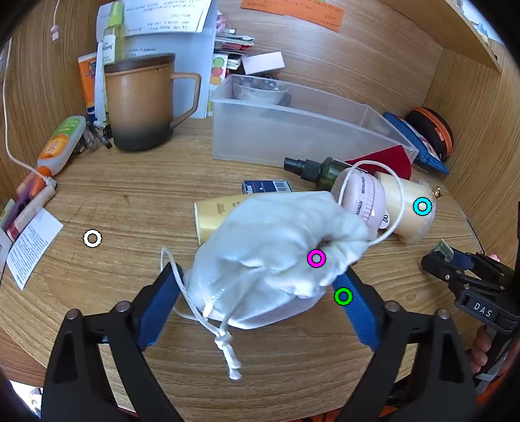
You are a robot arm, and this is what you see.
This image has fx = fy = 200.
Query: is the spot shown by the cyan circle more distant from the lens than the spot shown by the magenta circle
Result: yes
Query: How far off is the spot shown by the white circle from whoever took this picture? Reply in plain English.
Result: The z-distance from the camera to the spot shown by the white circle is 5.0 in.
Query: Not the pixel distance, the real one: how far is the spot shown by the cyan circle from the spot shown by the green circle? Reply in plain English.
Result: Measured in 3D, the distance from the spot shown by the cyan circle to the spot shown by the green circle is 4.8 in.
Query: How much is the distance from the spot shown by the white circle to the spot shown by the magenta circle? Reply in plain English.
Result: The distance separating the spot shown by the white circle and the spot shown by the magenta circle is roughly 6.7 in.
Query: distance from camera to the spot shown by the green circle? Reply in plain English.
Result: The depth of the spot shown by the green circle is 3.7 in.
